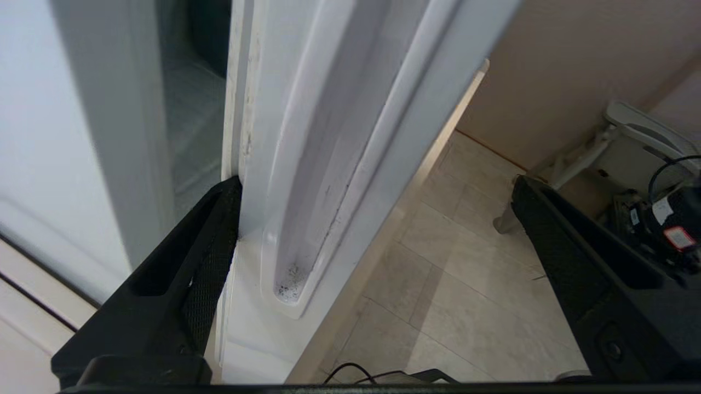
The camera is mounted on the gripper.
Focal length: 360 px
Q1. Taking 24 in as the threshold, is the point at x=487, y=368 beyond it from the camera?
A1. yes

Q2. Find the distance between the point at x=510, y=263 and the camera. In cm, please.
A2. about 169.2 cm

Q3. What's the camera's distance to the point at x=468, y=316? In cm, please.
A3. about 143.3 cm

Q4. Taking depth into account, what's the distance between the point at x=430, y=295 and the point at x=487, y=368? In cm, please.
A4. about 33.2 cm

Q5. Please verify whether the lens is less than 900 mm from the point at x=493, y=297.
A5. no

